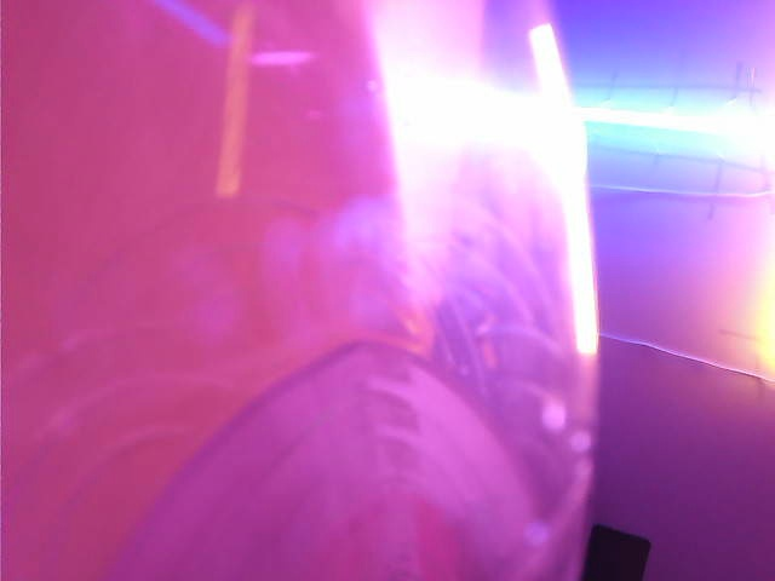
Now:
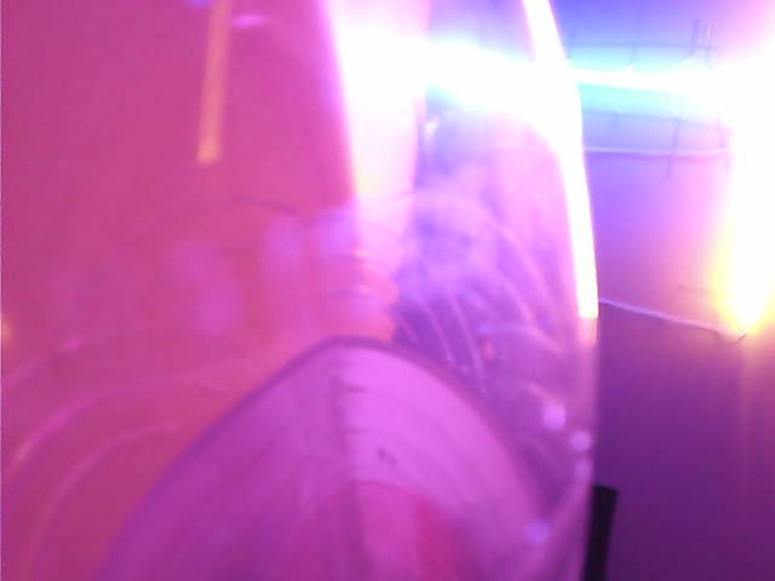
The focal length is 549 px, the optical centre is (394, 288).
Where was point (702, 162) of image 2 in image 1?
[747, 204]
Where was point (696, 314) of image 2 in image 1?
[738, 359]
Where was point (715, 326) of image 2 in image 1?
[758, 373]
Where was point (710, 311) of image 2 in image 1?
[753, 357]
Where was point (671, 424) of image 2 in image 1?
[709, 473]
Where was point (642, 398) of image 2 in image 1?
[679, 445]
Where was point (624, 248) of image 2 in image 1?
[662, 289]
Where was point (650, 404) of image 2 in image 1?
[688, 452]
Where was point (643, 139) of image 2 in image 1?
[684, 180]
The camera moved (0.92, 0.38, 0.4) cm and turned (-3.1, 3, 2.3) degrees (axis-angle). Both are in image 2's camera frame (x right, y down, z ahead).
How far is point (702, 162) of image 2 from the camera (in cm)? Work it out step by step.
In image 1: (747, 204)
Lens distortion: small
Without the rotation = (747, 204) rotated by (3.1, -3, -2.3) degrees = (707, 163)
Parallax in x = 707 − 702 = 5 px, too small to triangulate
Estimated depth ≈ 150.9 cm
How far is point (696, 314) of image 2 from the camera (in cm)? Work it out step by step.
In image 1: (738, 359)
Lens distortion: small
Without the rotation = (738, 359) rotated by (3.1, -3, -2.3) degrees = (700, 315)
Parallax in x = 700 − 696 = 4 px, too small to triangulate
Estimated depth ≈ 156.6 cm
